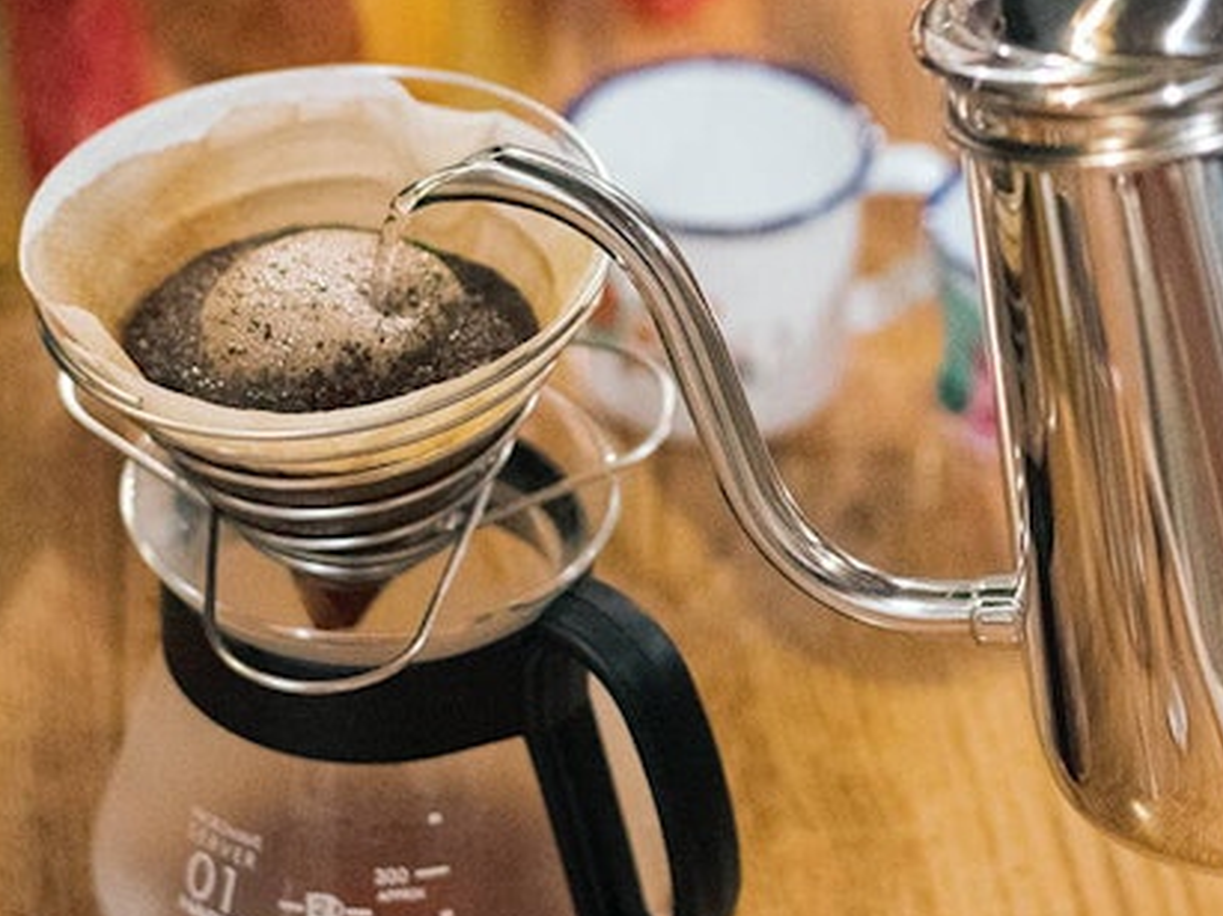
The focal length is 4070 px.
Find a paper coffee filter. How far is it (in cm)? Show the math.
Location: (275, 188)
Opposite edges: (19, 254), (596, 248)
Span in the image = sqrt((596 - 19)^2 + (254 - 248)^2) = 577 px
Actual span: about 11.6 cm
Depth = focal length * actual span / span in the image = 4070 * 11.6 / 577 = 81.8 cm
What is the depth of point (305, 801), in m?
0.805
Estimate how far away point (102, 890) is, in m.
0.828
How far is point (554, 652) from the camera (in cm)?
76.8
